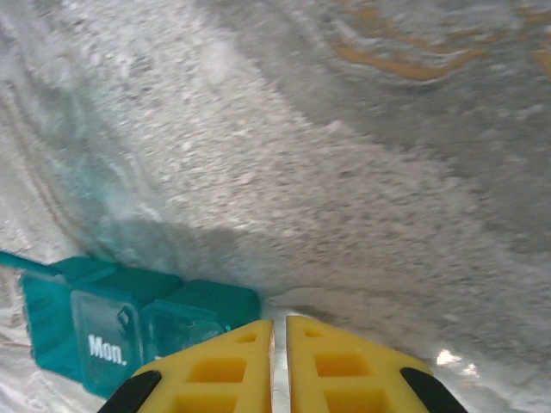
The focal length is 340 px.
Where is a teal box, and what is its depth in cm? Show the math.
Position in the image: (203, 310)
Edges: (145, 332), (249, 290)
Apparent size = √((249 - 145)² + (332 - 290)²) = 112 px
Physical size ≈ 3.4 cm
Depth = focal length × physical size / apparent size = 340 × 3.4 / 112 = 10.3 cm
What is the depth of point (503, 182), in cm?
7.6
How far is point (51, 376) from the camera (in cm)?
16.1
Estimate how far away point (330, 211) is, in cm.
9.3
